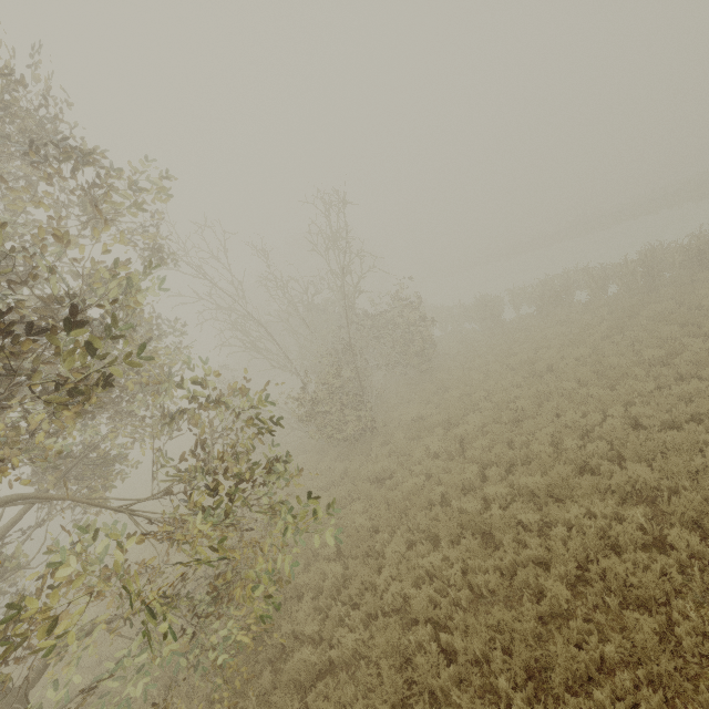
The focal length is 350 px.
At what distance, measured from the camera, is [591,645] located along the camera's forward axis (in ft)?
17.0

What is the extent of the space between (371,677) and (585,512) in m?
5.07

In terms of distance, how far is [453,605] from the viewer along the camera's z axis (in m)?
6.91

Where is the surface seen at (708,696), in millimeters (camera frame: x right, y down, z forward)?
(4286, 4139, 4293)

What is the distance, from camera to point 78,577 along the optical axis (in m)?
3.28

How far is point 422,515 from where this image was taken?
9117 millimetres

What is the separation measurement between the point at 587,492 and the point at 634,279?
1478 cm

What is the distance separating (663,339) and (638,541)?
352 inches

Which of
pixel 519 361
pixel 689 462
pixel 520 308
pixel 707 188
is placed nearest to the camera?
pixel 689 462

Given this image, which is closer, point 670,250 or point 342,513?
point 342,513

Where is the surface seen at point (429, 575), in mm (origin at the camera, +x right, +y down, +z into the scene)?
(1631, 4819, 7730)

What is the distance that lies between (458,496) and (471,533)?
1604mm

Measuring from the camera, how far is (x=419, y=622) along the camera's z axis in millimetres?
6902

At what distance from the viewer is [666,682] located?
4.48 m

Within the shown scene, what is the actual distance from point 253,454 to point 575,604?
1644cm

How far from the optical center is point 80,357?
9.71 ft

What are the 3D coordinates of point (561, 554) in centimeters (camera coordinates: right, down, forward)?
(374, 362, 642)

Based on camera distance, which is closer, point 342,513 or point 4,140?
point 4,140

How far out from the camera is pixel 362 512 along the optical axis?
10633 millimetres

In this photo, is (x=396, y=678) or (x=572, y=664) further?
(x=396, y=678)

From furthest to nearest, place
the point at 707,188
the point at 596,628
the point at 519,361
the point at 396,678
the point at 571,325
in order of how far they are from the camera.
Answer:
the point at 707,188
the point at 571,325
the point at 519,361
the point at 396,678
the point at 596,628
